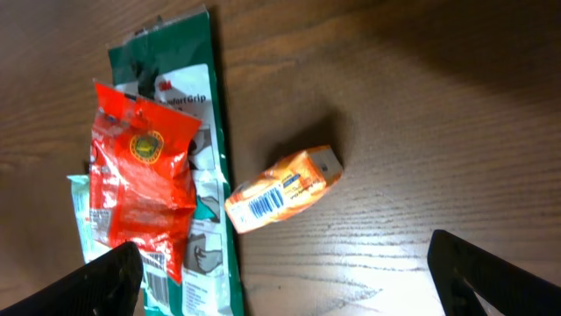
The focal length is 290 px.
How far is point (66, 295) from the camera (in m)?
0.063
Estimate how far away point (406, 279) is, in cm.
20.2
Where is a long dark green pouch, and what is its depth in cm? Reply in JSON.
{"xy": [162, 61], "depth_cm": 25.4}
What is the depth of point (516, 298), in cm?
6.1
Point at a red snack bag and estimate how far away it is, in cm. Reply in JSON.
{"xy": [143, 200], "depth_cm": 23.7}
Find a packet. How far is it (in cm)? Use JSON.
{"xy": [267, 200], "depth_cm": 17.9}
